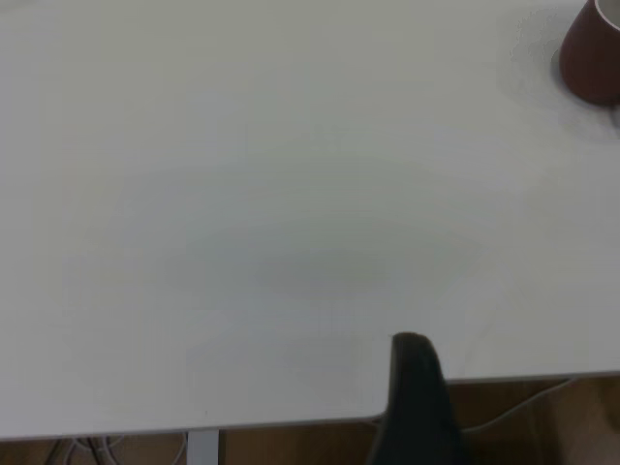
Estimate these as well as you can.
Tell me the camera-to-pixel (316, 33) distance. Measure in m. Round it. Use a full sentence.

Pixel (316, 33) lies at roughly 0.60m from the camera.

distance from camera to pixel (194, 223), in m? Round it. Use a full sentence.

Pixel (194, 223) is at a depth of 0.51m.

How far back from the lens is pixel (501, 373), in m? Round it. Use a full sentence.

In camera coordinates, pixel (501, 373) has a depth of 0.46m.

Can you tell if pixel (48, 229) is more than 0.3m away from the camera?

Yes

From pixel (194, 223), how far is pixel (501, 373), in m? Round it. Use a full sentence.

The estimated distance from pixel (501, 373) to pixel (194, 223) is 0.28m.

